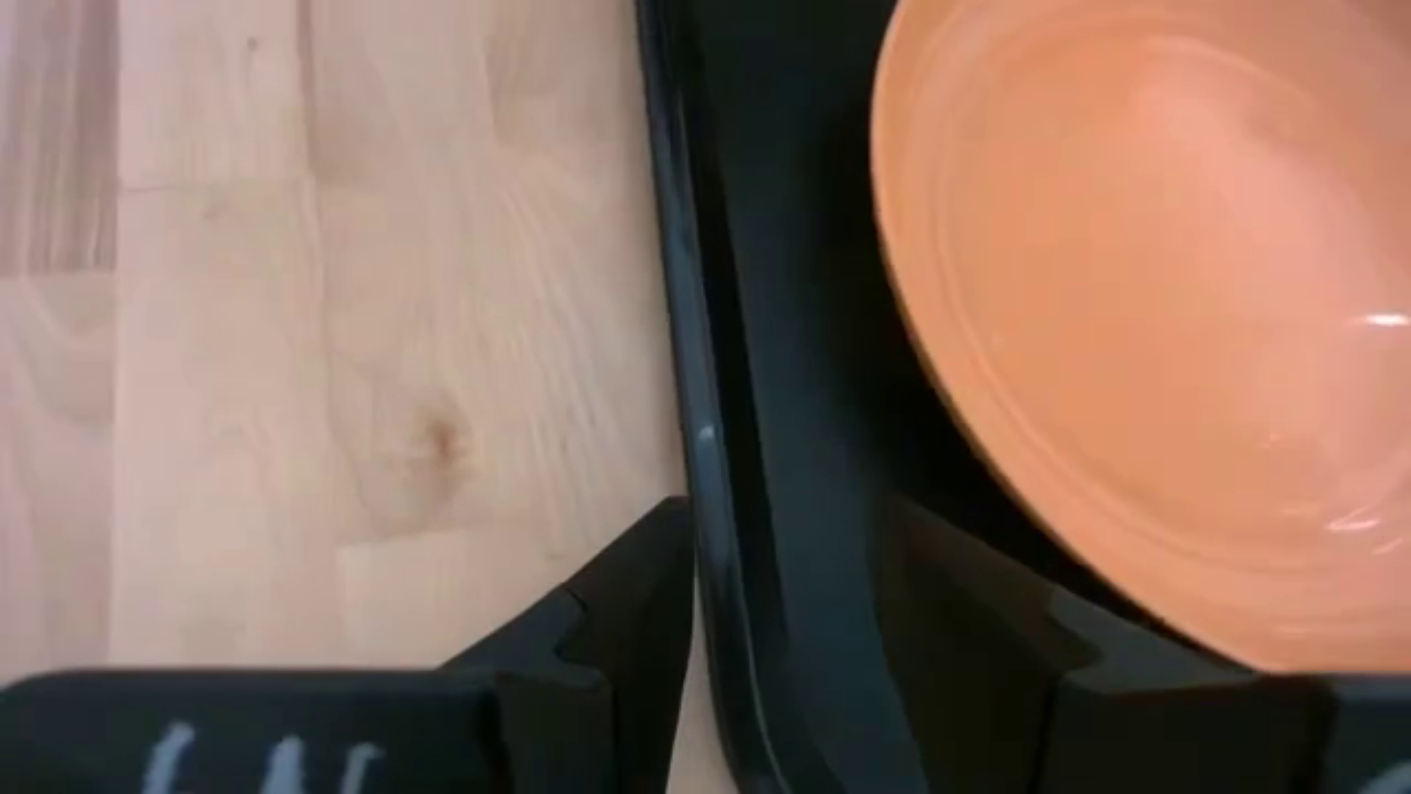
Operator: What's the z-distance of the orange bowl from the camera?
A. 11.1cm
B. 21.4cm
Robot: B
